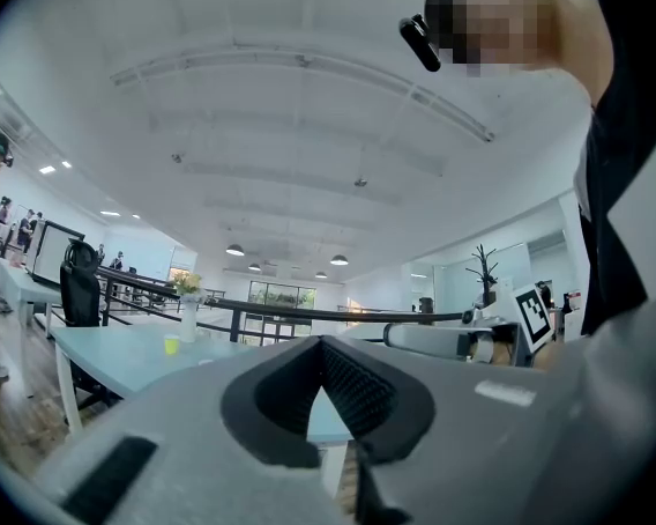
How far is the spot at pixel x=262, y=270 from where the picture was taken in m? 6.33
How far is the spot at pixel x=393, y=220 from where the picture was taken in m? 4.69
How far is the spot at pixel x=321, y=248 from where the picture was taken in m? 6.58
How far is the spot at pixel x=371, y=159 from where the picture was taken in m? 2.90
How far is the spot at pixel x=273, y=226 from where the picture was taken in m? 5.56
